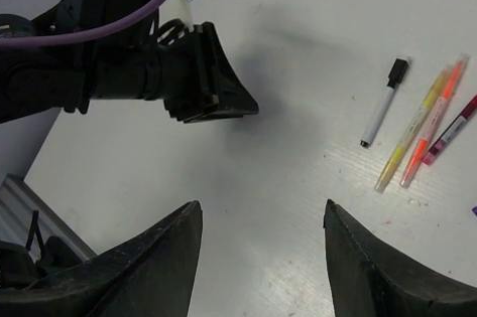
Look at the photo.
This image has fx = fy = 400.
Distance from the jaw tips to the white pen located at column 395, row 74 along the approach axis? Measure in mm.
272

Quick one: fingertip distance to the yellow pen located at column 400, row 150? Measure in mm.
303

Determine if the orange pen located at column 441, row 107 is positioned left of the end effector.
No.

Is the gripper to the left of the white pen located at column 395, row 74 in the image?
Yes.

